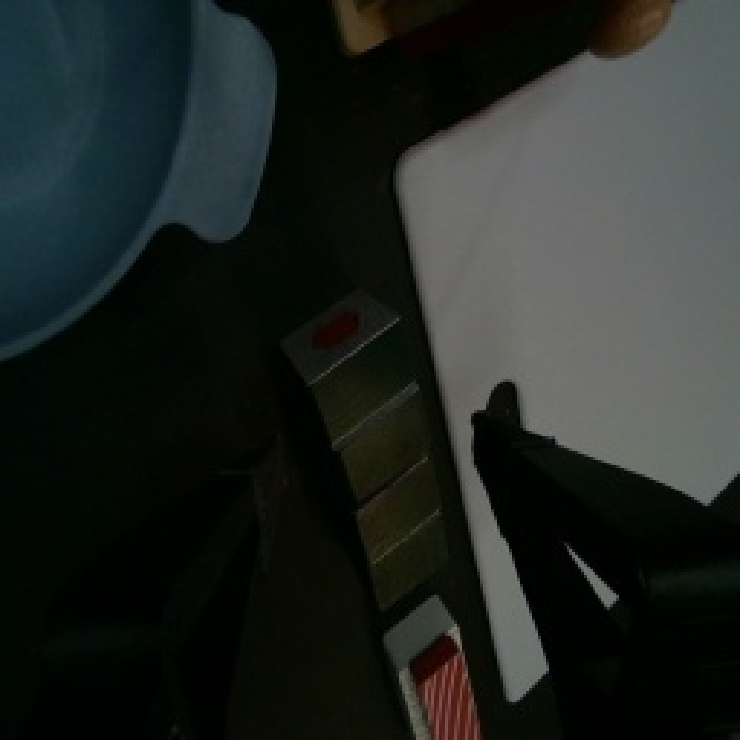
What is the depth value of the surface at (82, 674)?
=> 6.9 centimetres.
